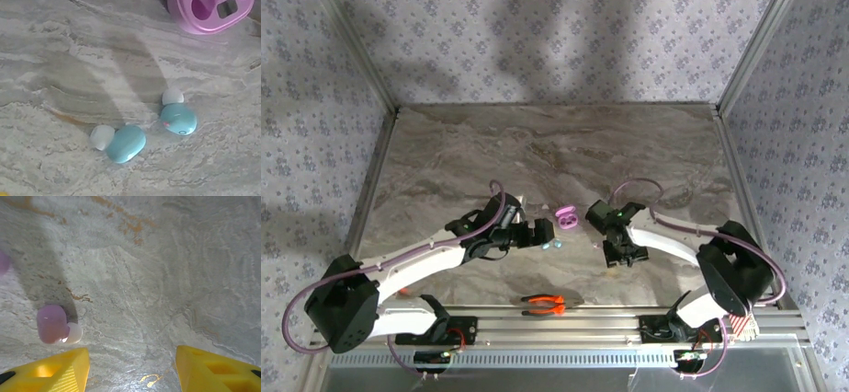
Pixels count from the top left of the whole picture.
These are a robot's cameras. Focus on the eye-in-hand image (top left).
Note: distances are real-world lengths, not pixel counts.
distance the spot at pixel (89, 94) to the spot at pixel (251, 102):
114 mm.
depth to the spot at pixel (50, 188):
163 mm.
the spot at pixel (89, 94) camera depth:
169 mm.
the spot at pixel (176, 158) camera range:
193 mm.
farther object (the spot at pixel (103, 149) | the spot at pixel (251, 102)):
The spot at pixel (251, 102).
